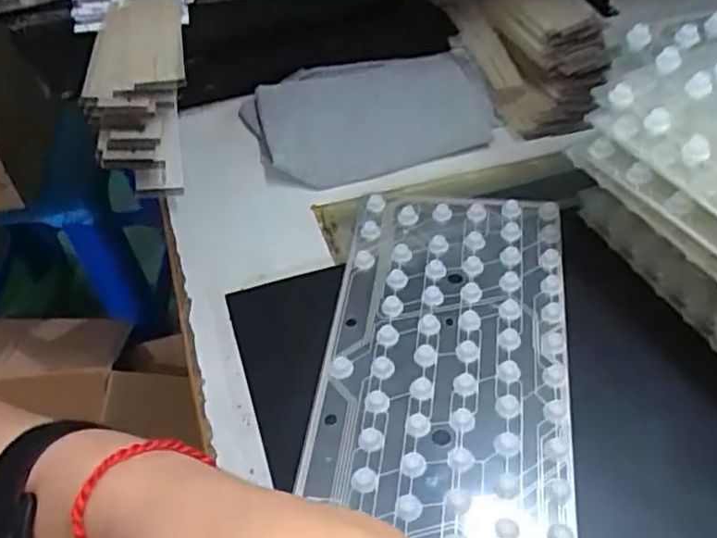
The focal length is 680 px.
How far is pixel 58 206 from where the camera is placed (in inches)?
41.36

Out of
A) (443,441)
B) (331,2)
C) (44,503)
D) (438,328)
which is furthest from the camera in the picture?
(331,2)

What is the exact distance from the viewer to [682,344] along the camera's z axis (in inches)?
13.19

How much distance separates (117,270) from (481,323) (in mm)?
970

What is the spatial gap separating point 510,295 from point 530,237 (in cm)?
4.9

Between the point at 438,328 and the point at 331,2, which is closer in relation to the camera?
the point at 438,328

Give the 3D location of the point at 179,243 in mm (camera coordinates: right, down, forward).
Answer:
(-101, -14, 384)

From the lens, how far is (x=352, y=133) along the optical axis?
0.43 metres

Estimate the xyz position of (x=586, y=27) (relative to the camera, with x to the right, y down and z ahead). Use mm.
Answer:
(147, -155, 455)

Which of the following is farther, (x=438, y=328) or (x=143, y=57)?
(x=143, y=57)

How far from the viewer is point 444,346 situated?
32.2 centimetres

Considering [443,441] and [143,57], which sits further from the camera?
[143,57]

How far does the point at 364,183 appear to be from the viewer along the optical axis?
41.2 cm

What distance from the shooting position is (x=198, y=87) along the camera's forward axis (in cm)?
48.0

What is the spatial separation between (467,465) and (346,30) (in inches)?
11.82

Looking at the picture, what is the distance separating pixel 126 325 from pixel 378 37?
0.92 metres

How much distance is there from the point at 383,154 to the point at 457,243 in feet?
0.29

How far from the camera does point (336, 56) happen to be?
47.7 cm

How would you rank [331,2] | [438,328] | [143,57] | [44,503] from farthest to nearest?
[331,2] → [143,57] → [438,328] → [44,503]

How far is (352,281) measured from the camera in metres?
0.35

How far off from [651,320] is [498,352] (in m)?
0.09

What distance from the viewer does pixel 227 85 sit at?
18.84 inches

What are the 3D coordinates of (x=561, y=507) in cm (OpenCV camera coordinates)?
(7.9, 9.3, 25.6)
